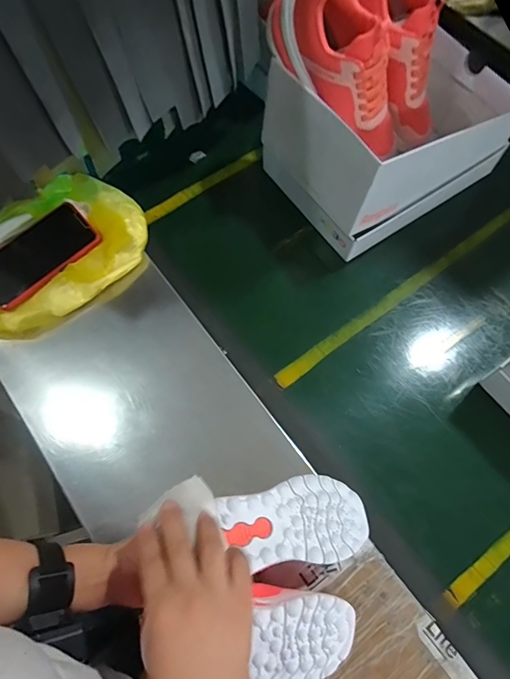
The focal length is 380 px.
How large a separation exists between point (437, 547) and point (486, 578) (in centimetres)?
6.3

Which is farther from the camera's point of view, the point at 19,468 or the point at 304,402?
the point at 19,468

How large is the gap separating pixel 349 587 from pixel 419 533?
12.2 centimetres

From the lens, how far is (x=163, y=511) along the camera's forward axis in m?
0.292

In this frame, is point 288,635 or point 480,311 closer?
point 288,635

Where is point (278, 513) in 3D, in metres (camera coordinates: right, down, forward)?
(0.025, 0.179, 0.353)

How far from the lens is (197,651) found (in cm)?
21.6

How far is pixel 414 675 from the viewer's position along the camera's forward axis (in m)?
0.348

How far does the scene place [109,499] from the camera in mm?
515

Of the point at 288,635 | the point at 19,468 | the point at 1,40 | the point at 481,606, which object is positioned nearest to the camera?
the point at 288,635

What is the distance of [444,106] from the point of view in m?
0.707

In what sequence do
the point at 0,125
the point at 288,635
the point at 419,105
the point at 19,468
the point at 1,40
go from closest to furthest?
1. the point at 288,635
2. the point at 1,40
3. the point at 0,125
4. the point at 419,105
5. the point at 19,468

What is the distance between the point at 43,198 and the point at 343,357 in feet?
1.649

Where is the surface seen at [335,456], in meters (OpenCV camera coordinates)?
(0.112, 0.164, 0.488)

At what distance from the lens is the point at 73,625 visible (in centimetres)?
30.5

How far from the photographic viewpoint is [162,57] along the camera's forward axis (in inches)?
21.84

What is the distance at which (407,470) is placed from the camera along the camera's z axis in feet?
1.550

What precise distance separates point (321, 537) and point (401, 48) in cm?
62.4

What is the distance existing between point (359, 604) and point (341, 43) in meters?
0.684

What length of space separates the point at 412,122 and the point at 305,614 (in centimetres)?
70.9

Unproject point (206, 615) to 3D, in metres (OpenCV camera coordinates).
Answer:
(-0.032, 0.187, 0.226)

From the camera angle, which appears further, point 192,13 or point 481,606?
point 192,13

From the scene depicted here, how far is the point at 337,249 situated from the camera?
61.3 cm
